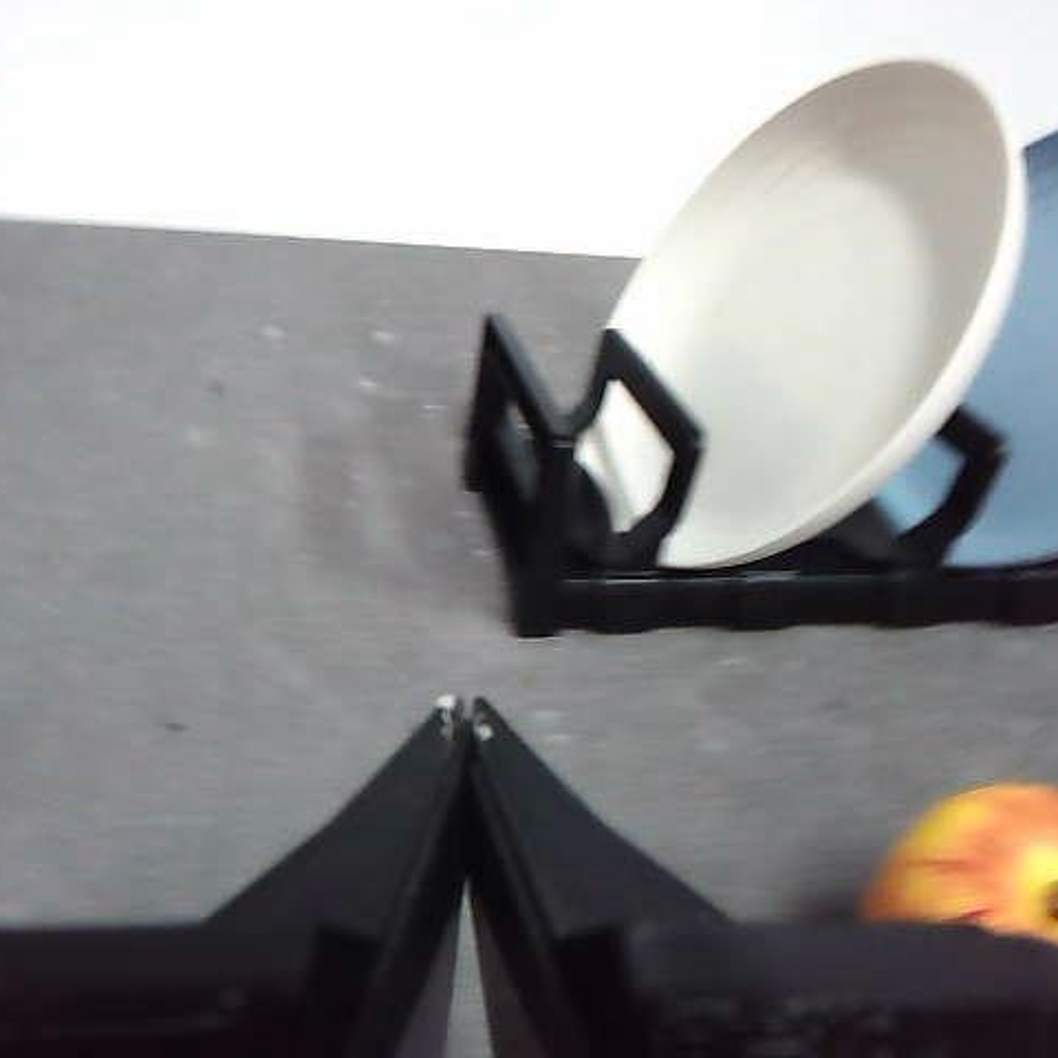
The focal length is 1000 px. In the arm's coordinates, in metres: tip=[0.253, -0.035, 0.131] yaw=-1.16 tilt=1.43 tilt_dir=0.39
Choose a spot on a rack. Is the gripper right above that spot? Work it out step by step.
Rack: pixel (576, 574)
Spot straight below the gripper: below the image
Error right in the image ~ 0.054 m
Error up in the image ~ 0.209 m
Image right, in the arm's axes = (cos(yaw), sin(yaw)) = (cos(-1.16), sin(-1.16)) = (0.399, -0.917)
Image up, in the arm's axes = (-sin(yaw), cos(yaw)) = (0.917, 0.399)
Move = error right * image right + error up * image up = 0.054 * (0.399, -0.917) + 0.209 * (0.917, 0.399) = (0.213, 0.034) m
Target = tip + move = (0.253, -0.035) + (0.213, 0.034) = (0.466, -0.001) m
Distance to move = sqrt(0.213**2 + 0.034**2) = 0.216 m
Lined up (within 0.02 m)? 0.216 >= 0.02, so no
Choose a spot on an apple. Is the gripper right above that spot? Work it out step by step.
Apple: pixel (1012, 858)
Spot straight below the gripper: below the image
Error right in the image ~ 0.122 m
Error up in the image ~ 0.046 m
Image right, in the arm's axes = (cos(yaw), sin(yaw)) = (cos(-1.16), sin(-1.16)) = (0.399, -0.917)
Image up, in the arm's axes = (-sin(yaw), cos(yaw)) = (0.917, 0.399)
Move = error right * image right + error up * image up = 0.122 * (0.399, -0.917) + 0.046 * (0.917, 0.399) = (0.091, -0.094) m
Target = tip + move = (0.253, -0.035) + (0.091, -0.094) = (0.344, -0.129) m
Distance to move = sqrt(0.091**2 + (-0.094)**2) = 0.131 m
Lined up (within 0.02 m)? 0.131 >= 0.02, so no
